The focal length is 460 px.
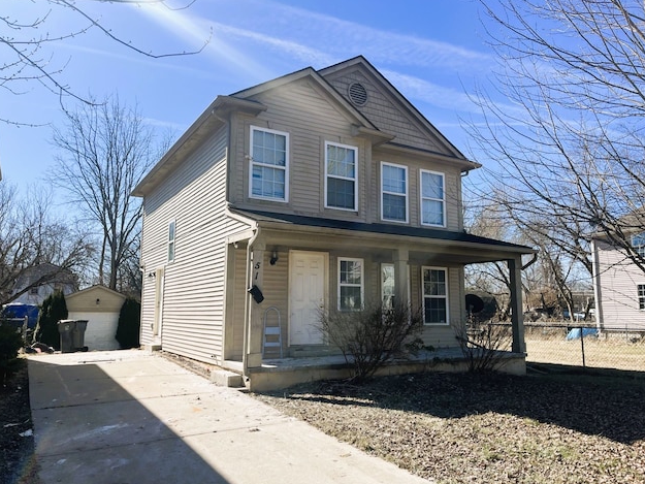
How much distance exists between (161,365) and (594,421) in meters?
8.76

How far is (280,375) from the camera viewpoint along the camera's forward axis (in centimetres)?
793

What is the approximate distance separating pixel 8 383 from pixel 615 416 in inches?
389

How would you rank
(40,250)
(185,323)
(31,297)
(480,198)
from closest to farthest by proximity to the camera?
(480,198), (185,323), (40,250), (31,297)

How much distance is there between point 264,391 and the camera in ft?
25.2

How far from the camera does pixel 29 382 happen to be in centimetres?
855

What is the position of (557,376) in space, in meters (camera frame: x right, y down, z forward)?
(5.25, 2.99, 10.27)

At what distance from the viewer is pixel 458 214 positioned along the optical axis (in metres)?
13.2

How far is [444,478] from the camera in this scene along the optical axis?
398 centimetres

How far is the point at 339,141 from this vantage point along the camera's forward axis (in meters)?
10.9

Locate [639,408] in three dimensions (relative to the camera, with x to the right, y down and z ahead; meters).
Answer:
(4.60, 2.41, 6.67)

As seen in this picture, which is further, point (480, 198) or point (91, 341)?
point (91, 341)

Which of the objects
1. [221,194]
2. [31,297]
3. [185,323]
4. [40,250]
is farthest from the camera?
[31,297]

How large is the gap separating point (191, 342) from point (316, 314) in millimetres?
3150

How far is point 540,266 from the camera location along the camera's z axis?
39544 millimetres

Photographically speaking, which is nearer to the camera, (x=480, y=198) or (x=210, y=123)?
(x=480, y=198)

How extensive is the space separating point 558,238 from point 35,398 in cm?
754

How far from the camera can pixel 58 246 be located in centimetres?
2544

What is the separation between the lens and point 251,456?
15.0 feet

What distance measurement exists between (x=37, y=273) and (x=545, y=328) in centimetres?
2775

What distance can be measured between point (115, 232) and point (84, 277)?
7.76 m

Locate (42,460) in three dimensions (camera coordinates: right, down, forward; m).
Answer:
(-2.64, 2.06, 4.37)

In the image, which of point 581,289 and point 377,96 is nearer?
point 377,96
